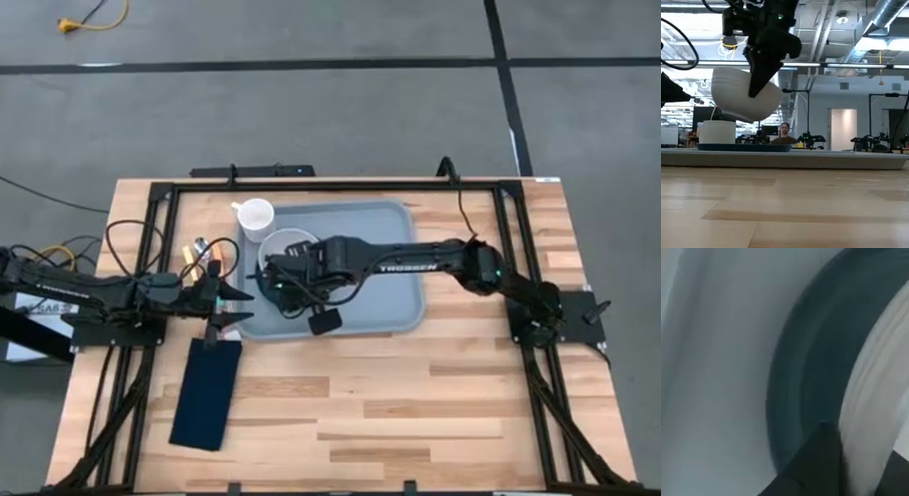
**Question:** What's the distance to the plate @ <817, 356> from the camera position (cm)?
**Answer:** 21.1 centimeters

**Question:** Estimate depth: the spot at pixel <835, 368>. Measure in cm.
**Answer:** 21.5 centimeters

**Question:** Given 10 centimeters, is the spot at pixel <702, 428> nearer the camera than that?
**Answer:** no

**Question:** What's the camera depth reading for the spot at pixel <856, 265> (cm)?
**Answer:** 19.6 centimeters

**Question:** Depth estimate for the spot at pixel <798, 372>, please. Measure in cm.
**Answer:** 21.1 centimeters

